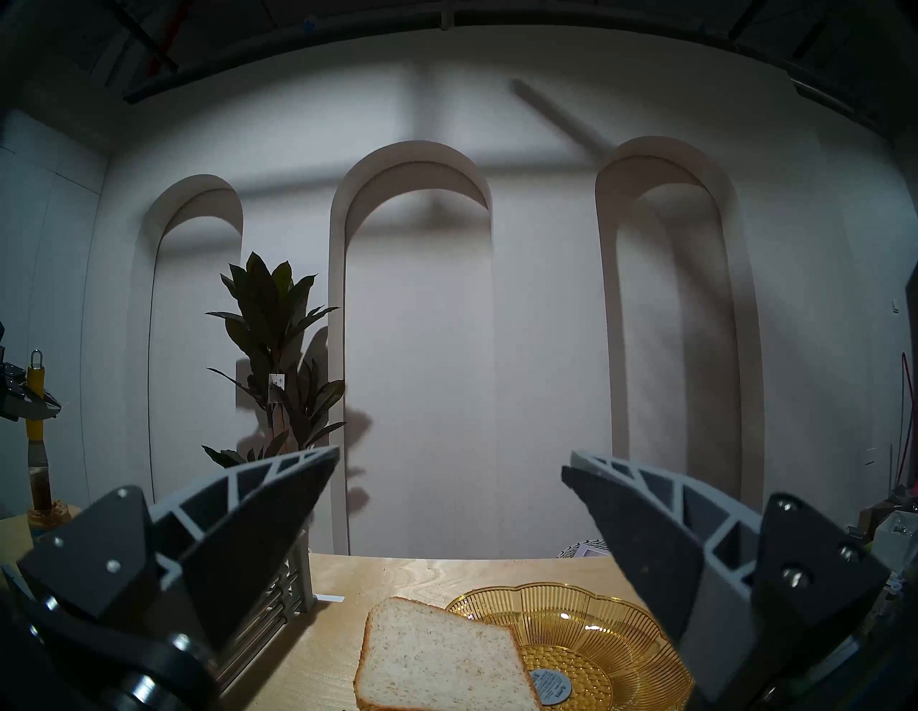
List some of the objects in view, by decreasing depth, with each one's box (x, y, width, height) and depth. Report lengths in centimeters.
1. green potted plant: [202, 252, 143, 215]; 140.8 cm
2. metal rack: [214, 531, 102, 162]; 32.1 cm
3. amber glass bowl: [446, 583, 247, 128]; 25.1 cm
4. white bread slice: [354, 597, 189, 114]; 22.8 cm

